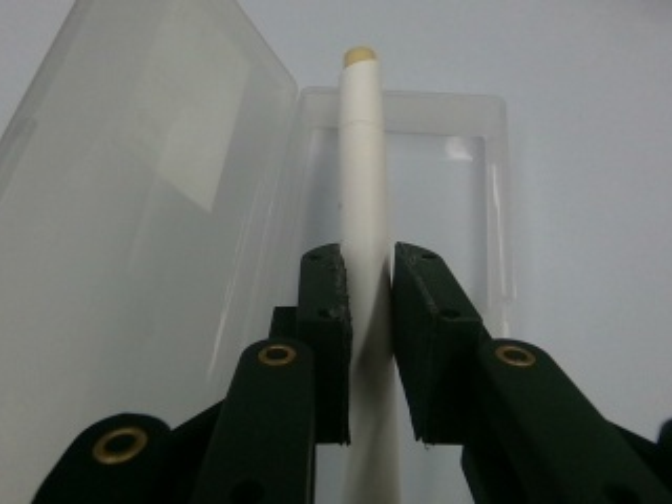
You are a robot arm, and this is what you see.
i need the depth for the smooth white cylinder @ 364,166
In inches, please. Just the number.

3.9

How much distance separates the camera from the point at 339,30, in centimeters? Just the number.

20.5

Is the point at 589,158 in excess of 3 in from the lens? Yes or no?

yes

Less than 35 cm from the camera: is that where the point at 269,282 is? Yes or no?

yes

